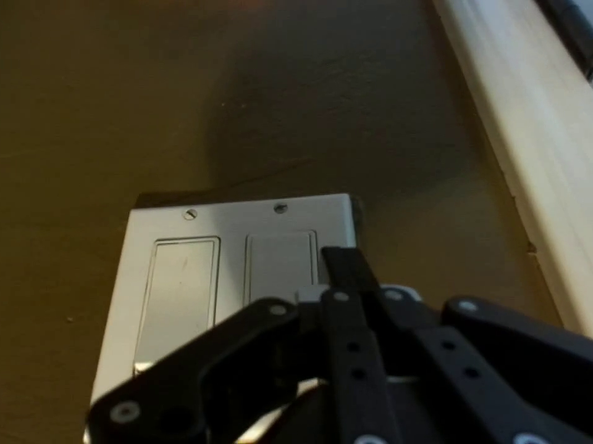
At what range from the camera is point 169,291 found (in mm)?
196

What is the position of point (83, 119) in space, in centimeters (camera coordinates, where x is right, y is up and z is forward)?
(-13.8, 6.7, 28.3)

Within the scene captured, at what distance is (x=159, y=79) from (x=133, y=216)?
0.384 ft

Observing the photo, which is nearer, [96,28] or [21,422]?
[21,422]

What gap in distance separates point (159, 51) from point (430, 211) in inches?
8.50

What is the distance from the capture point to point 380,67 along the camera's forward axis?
0.916 ft

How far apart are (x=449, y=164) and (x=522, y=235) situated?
0.160 feet

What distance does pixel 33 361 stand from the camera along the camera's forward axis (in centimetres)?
19.9

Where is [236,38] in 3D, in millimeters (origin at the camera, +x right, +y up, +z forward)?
(-41, 126, 310)

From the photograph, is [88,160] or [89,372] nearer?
[89,372]

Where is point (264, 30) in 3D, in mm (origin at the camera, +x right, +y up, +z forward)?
(-23, 132, 311)

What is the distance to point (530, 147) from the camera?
0.225 m

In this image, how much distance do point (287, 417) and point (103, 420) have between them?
0.113ft

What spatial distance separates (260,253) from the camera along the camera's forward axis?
0.202 m

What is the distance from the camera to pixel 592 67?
0.253 metres

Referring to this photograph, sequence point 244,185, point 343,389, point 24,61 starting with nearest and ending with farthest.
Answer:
point 343,389, point 244,185, point 24,61

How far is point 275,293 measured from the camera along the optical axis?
0.623ft

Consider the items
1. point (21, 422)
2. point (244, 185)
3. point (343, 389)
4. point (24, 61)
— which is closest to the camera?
point (343, 389)

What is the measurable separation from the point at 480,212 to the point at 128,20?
287mm

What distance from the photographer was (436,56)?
28.0 centimetres

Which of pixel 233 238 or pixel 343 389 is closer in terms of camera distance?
pixel 343 389

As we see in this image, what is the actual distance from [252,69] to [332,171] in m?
0.099

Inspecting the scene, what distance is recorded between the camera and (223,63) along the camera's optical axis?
29.7 cm
